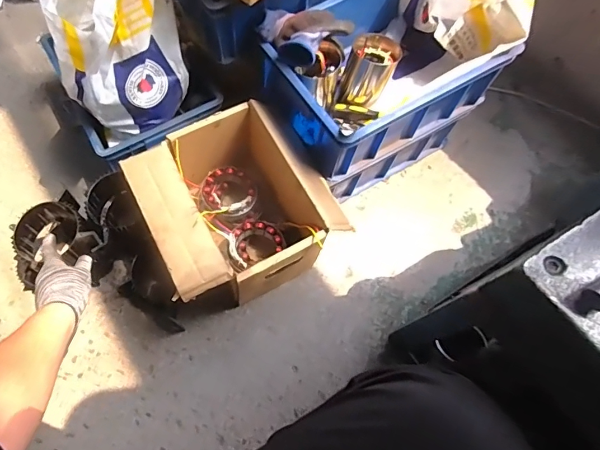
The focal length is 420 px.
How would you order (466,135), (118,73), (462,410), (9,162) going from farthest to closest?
(466,135), (9,162), (118,73), (462,410)

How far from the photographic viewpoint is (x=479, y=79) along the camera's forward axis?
854 millimetres

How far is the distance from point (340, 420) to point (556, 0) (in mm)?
1116

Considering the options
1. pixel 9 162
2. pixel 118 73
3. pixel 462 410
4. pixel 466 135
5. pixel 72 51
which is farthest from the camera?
pixel 466 135

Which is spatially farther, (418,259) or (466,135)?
(466,135)

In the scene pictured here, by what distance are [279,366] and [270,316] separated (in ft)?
0.320

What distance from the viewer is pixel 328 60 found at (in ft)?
2.692

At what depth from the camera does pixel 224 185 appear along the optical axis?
0.917m

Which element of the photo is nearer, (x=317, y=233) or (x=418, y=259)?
(x=317, y=233)

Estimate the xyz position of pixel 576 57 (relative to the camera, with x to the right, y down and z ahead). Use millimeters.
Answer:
(637, -396, 1124)

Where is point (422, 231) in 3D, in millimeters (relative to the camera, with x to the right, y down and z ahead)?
(258, 13, 987)

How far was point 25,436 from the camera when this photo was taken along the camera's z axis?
0.375 metres

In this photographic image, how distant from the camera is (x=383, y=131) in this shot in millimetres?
797

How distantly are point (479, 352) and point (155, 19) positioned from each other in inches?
30.94

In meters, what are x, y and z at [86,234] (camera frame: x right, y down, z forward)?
(-0.393, 0.018, 0.725)

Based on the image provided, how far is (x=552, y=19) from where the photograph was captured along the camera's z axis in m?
1.115

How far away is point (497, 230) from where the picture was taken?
1004 mm

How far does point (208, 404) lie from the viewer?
31.04 inches

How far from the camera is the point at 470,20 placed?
86.6 centimetres

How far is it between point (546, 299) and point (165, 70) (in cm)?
69.6

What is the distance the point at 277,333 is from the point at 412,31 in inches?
27.66

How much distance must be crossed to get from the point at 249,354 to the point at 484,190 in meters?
0.645

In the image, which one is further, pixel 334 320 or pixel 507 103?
pixel 507 103
